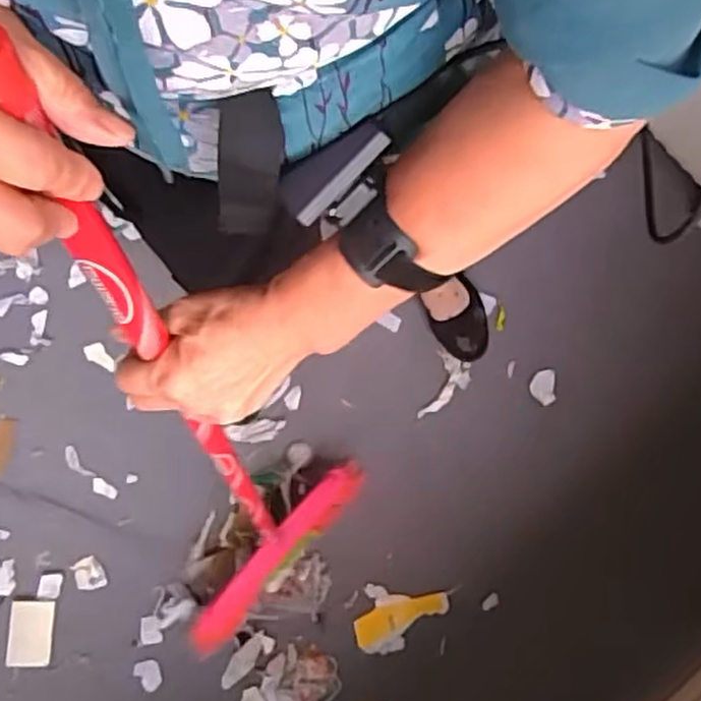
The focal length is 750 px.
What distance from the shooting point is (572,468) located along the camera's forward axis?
4.194ft

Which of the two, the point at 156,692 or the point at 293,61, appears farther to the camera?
the point at 156,692

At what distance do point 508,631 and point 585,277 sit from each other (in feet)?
2.04

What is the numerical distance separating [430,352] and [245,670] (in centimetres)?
58.1

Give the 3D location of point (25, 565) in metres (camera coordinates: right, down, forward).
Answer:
(-0.521, 0.343, 1.265)

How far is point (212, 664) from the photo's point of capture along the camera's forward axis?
1.23 meters

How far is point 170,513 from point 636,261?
942mm

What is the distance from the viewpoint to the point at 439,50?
402 mm

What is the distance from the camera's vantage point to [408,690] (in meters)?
1.19

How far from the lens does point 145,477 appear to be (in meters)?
1.29

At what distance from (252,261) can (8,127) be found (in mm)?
548

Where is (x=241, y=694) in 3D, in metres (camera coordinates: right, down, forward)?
(-0.164, 0.529, 1.208)

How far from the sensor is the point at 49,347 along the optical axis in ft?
4.34

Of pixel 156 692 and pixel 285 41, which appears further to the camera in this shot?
pixel 156 692

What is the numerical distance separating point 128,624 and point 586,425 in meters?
0.83

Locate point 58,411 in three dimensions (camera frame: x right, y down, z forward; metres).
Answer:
(-0.493, 0.099, 1.312)

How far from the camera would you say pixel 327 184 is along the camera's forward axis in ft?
1.34

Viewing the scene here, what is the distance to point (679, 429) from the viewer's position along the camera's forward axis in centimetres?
133.1

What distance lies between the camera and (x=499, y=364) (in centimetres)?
128.5

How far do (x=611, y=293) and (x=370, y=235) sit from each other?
1.08 m
